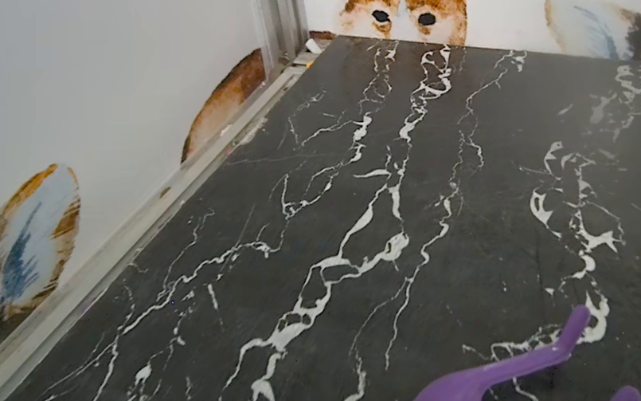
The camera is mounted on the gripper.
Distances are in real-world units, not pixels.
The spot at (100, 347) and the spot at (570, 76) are 14 inches apart.
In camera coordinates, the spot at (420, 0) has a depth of 19 inches.
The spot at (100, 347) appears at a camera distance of 11 inches.
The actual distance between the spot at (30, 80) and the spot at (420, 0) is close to 12 inches.
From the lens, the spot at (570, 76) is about 16 inches away.
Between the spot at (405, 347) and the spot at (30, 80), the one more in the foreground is the spot at (405, 347).
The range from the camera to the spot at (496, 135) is 14 inches.
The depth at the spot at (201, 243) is 13 inches.
